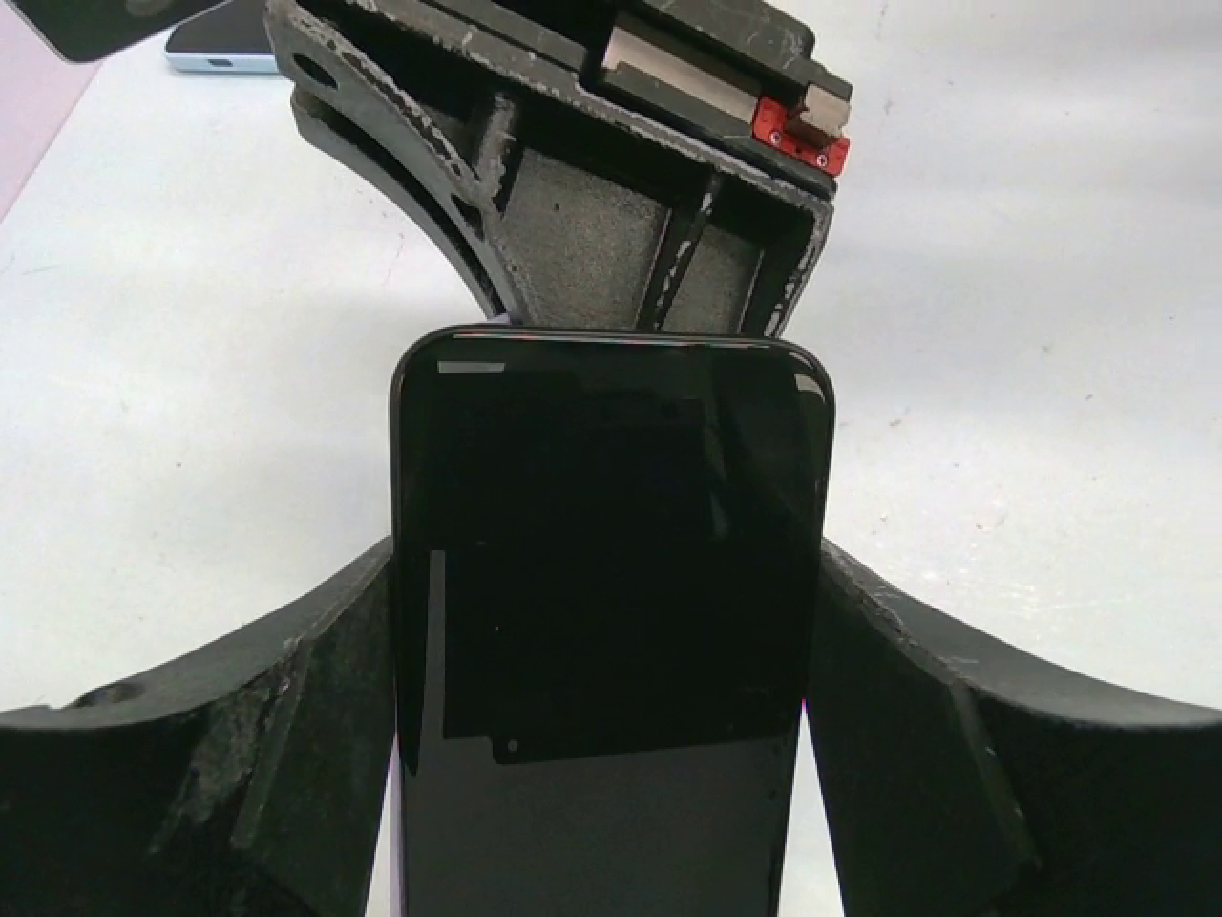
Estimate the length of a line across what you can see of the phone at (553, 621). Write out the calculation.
Physical size ≈ 7.1 cm
Opposite edges: (394, 621), (810, 621)
Apparent size = 810 - 394 = 416 px
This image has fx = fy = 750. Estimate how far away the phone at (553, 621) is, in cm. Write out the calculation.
Depth = focal length × physical size / apparent size = 750 × 7.1 / 416 = 12.8 cm
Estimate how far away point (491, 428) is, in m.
0.118
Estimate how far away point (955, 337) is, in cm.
29.9
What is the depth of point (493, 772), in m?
0.128
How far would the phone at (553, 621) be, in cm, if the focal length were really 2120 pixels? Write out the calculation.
Depth = focal length × physical size / apparent size = 2120 × 7.1 / 416 = 36.2 cm
